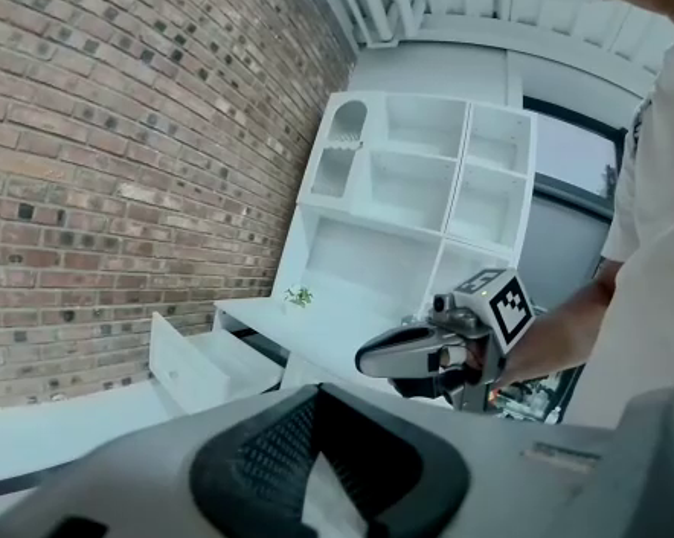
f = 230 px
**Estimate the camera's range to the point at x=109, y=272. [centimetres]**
52.7 centimetres

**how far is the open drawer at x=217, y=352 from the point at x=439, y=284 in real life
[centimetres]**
102.8 centimetres

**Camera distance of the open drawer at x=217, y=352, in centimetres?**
76.1 centimetres

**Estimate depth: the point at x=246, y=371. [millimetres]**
715 millimetres

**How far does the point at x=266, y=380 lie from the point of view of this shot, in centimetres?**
70.4 centimetres

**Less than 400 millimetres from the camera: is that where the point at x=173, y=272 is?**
No

